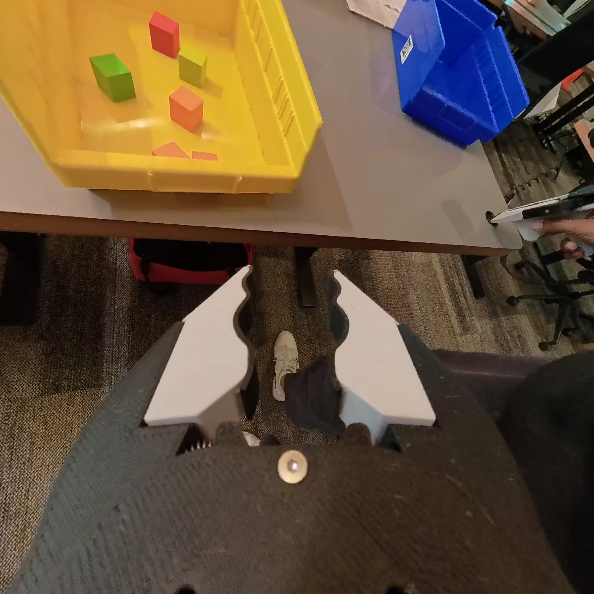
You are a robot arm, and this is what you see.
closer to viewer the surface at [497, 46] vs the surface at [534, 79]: The surface at [497, 46].
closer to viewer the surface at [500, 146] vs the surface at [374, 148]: The surface at [374, 148].
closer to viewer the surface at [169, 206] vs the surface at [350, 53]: The surface at [169, 206].
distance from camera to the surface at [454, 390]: 2.8 in.
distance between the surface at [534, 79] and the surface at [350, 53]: 85.6 in.
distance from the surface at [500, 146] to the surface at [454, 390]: 142.8 in.
